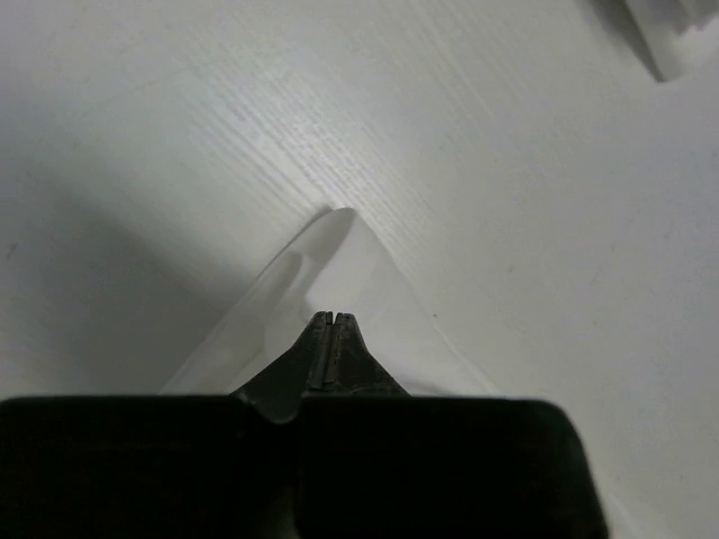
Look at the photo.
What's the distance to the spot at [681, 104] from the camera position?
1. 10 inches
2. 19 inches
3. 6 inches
1
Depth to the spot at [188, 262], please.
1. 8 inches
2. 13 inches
1
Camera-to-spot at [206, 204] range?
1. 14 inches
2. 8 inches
2
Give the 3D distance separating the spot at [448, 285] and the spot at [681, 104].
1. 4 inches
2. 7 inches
2
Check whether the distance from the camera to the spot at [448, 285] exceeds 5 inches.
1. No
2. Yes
2
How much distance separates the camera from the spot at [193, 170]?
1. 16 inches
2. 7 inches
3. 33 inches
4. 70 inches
2
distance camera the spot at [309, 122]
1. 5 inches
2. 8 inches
2
